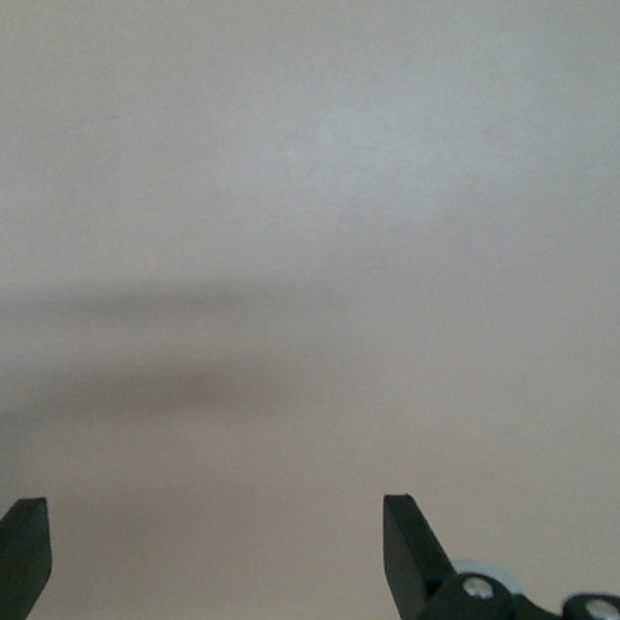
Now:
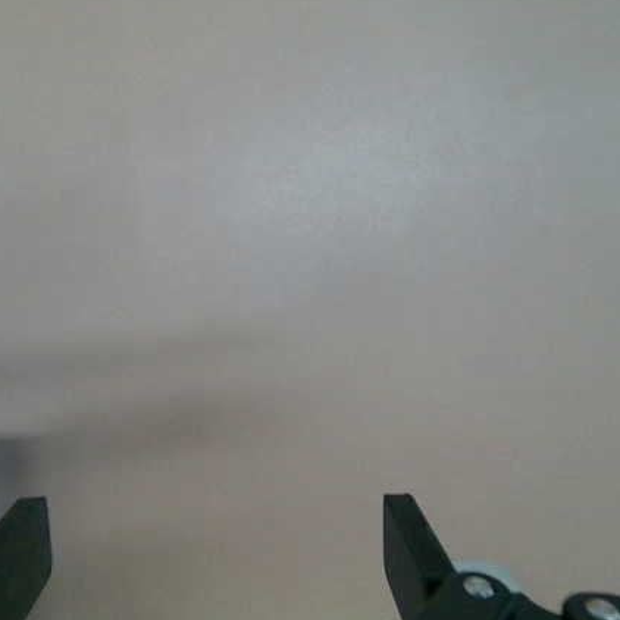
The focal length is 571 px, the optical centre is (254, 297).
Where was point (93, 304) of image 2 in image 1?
[58, 272]
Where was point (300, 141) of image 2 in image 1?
[316, 102]
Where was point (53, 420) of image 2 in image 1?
[5, 399]
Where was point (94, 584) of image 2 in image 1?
hidden
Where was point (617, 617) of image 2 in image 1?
on the gripper
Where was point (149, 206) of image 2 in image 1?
[130, 163]
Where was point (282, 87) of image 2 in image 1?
[301, 33]
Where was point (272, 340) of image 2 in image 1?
[261, 333]
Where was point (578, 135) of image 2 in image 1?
out of view
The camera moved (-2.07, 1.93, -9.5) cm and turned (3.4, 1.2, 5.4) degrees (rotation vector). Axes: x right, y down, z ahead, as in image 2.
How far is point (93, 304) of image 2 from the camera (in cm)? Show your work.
In image 1: (58, 272)
Lens distortion: small
Without the rotation = (58, 272) rotated by (-3.4, -1.2, -5.4) degrees = (45, 325)
Disparity in x = 45 - 93 = -48 px
Pixels from centre = 45 - 254 = -209 px
Depth = (focal length · move right - pixels from centre · move ahead) / disparity = (571 · (-2.07) - (-209) · (-9.5)) / (-48) = (-1181.97 - 1985.5) / (-48) = -3167.47 / (-48) = 66.0 cm
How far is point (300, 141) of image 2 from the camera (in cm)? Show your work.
In image 1: (316, 102)
Lens distortion: small
Without the rotation = (316, 102) rotated by (-3.4, -1.2, -5.4) degrees = (286, 135)
Disparity in x = 286 - 300 = -14 px
Pixels from centre = 286 - 254 = 32 px
Depth = (focal length · move right - pixels from centre · move ahead) / disparity = (571 · (-2.07) - 32 · (-9.5)) / (-14) = (-1181.97 - (-304)) / (-14) = -877.97 / (-14) = 62.7 cm
